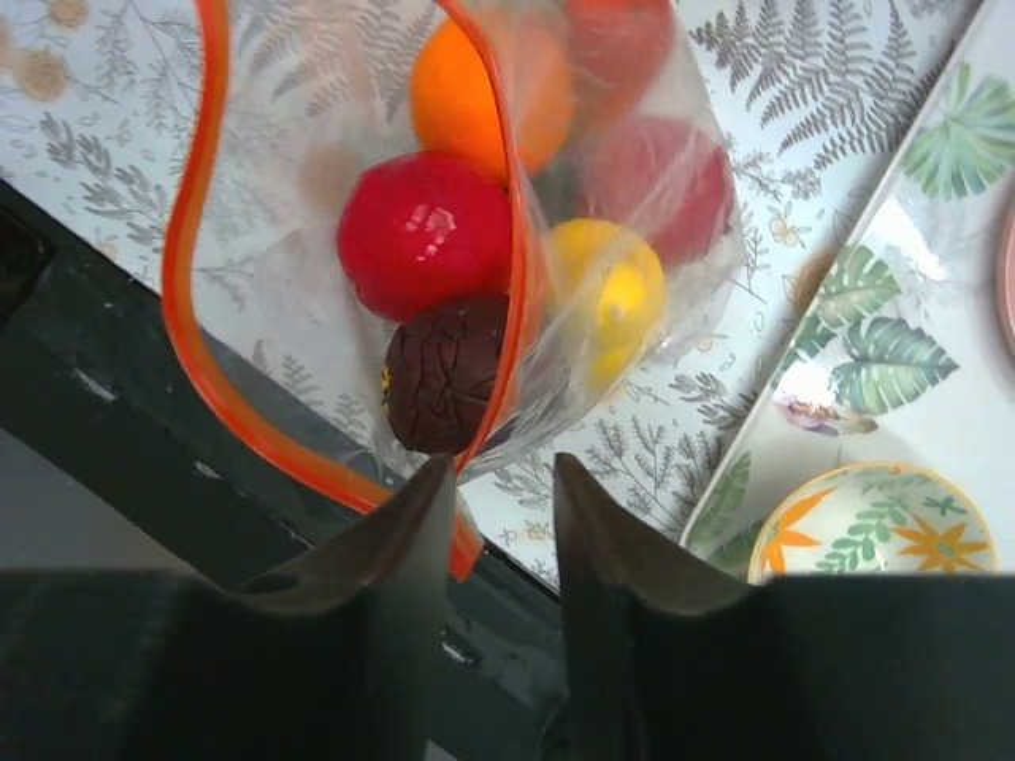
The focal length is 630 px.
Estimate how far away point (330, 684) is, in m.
0.055
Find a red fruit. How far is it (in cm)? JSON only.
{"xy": [421, 238], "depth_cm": 25.3}
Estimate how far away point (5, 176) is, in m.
0.356
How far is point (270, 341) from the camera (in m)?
0.362
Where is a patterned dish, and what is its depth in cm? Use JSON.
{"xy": [873, 523], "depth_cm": 34.7}
